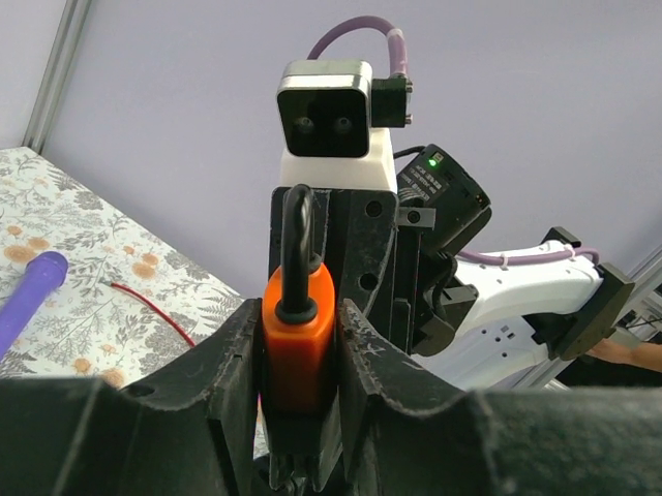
Distance from camera to the surface at 224,109: does it exceed 100 centimetres?
1) No 2) Yes
1
Between the surface at 51,342 and the surface at 564,196, what's closest to the camera?
1) the surface at 564,196 2) the surface at 51,342
2
i need the depth for the surface at 46,346
1) 51 centimetres 2) 24 centimetres
1
need distance the surface at 51,342 to the surface at 168,82
1) 31 centimetres 2) 49 centimetres
2
The surface at 142,241 is how far from the camera?
1) 29 centimetres 2) 79 centimetres 3) 131 centimetres 4) 48 centimetres
2
Please tell me the depth of the surface at 168,82 as seen from the camera.
1) 51 centimetres 2) 118 centimetres 3) 77 centimetres
3
How distant is the surface at 46,346 from the surface at 462,97?
1) 16 centimetres 2) 141 centimetres 3) 68 centimetres 4) 32 centimetres
3
